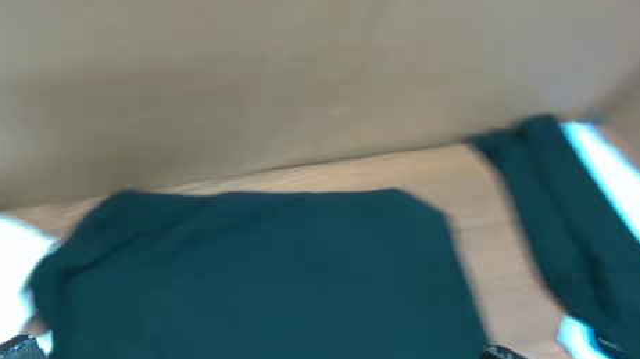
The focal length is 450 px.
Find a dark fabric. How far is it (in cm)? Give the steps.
Pixel: (263, 318)
Endpoints: (49, 323), (478, 319)
Apparent size = sqrt((478 - 49)^2 + (323 - 319)^2) = 429 px
True size ≈ 58.8 cm
Depth = focal length * true size / apparent size = 450 * 58.8 / 429 = 61.7 cm
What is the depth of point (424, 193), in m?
0.777
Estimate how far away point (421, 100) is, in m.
0.707
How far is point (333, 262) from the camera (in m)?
0.673
